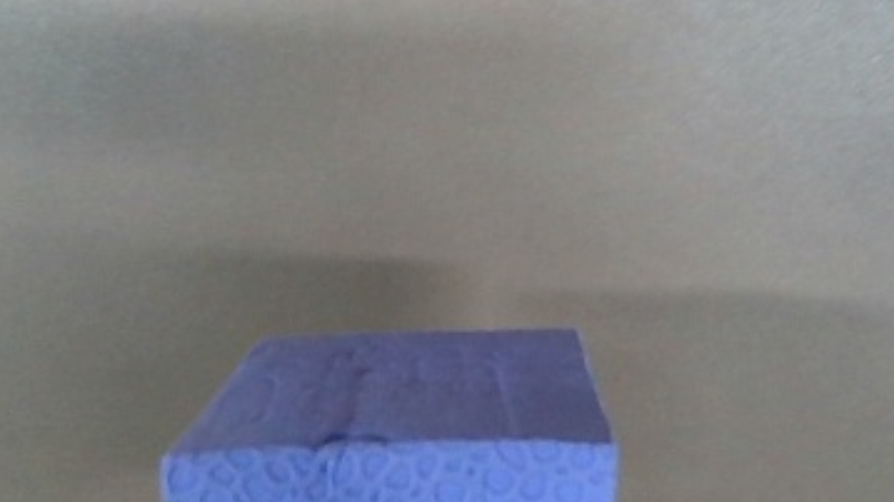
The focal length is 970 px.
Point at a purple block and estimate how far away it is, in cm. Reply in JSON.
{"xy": [395, 478], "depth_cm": 11.8}
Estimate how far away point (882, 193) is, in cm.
23.5
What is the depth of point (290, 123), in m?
0.244
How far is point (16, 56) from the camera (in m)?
0.248
